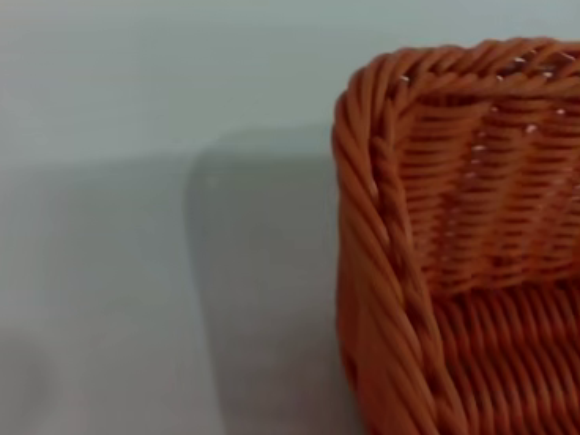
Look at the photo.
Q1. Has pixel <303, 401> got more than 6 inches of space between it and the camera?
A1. yes

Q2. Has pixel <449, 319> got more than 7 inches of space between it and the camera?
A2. yes

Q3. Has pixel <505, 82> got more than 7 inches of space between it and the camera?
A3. yes

